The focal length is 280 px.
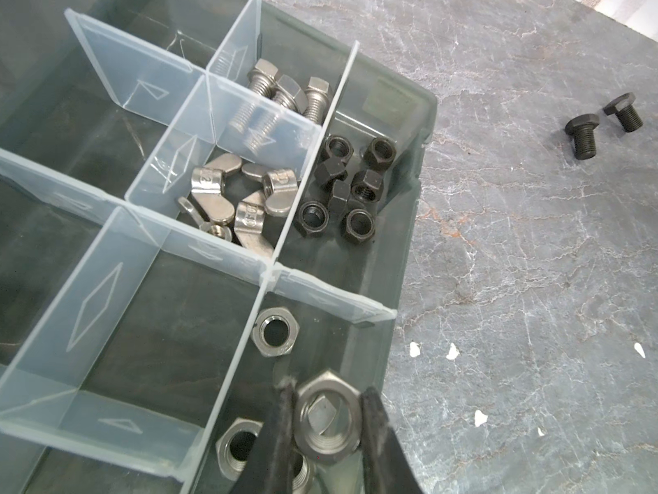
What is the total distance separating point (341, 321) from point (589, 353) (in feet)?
0.69

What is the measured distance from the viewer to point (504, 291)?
0.22 m

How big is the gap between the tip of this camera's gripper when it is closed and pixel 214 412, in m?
0.04

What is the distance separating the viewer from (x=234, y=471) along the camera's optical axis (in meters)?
0.14

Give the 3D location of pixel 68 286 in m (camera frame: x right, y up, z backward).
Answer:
(-0.090, -0.013, -0.095)

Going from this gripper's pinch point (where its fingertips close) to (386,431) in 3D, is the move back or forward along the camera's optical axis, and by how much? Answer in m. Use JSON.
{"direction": "back", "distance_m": 0.021}

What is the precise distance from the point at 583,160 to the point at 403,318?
0.28 m

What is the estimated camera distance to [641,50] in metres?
0.43

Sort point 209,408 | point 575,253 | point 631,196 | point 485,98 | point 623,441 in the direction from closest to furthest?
1. point 209,408
2. point 623,441
3. point 575,253
4. point 485,98
5. point 631,196

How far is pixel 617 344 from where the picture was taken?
236 millimetres

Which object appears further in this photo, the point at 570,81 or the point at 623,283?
the point at 570,81

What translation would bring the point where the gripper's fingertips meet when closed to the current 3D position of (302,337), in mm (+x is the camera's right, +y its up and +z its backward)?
(-14, -1, -71)

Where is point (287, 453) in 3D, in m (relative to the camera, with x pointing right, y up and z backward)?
(-0.011, -0.050, -0.072)

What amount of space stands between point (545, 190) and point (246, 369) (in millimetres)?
302

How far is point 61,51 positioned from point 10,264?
3.95 inches

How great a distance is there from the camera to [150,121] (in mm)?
176

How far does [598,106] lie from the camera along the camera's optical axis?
1.122 feet

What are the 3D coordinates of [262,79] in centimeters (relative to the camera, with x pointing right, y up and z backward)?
(-4.5, 10.7, -18.6)

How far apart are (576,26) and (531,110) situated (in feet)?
0.73

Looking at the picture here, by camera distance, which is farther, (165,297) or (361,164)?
(361,164)

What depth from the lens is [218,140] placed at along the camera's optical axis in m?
0.18

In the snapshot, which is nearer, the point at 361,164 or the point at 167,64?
the point at 167,64

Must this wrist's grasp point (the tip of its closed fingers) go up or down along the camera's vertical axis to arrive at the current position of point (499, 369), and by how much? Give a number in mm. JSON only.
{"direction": "down", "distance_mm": 32}

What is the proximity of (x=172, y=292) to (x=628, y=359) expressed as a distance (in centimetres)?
35.5

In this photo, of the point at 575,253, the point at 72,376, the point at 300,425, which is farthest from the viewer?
the point at 575,253

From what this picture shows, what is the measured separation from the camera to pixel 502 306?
214 mm

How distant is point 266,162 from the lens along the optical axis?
7.09 inches
